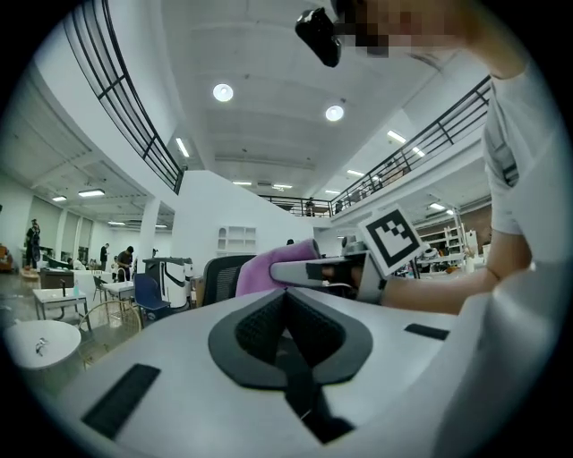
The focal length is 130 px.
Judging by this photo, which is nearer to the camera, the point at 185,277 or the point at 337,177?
the point at 185,277

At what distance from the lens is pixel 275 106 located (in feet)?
11.909

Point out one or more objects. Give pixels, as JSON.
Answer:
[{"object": "cloth", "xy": [256, 275]}]

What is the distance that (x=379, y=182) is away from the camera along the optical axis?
366.7 centimetres

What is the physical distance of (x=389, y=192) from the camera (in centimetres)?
300.2

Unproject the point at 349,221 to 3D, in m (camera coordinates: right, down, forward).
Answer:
(2.506, -0.133, 4.864)

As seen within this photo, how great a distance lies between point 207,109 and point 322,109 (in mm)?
3962

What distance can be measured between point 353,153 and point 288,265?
242.51 inches

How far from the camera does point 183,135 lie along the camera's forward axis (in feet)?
12.349

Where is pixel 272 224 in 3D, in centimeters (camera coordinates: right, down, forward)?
(-29.6, -2.0, 345.2)

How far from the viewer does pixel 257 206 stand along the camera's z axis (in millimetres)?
3481

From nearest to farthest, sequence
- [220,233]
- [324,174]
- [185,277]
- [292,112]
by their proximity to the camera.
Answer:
[185,277] < [220,233] < [292,112] < [324,174]

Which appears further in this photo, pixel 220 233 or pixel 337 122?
pixel 337 122

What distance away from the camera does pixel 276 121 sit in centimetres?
422.3

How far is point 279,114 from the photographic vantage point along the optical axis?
156.32 inches

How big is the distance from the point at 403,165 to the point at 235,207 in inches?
185.68

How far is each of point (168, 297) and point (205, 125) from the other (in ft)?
17.897

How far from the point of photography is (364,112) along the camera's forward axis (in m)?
3.216
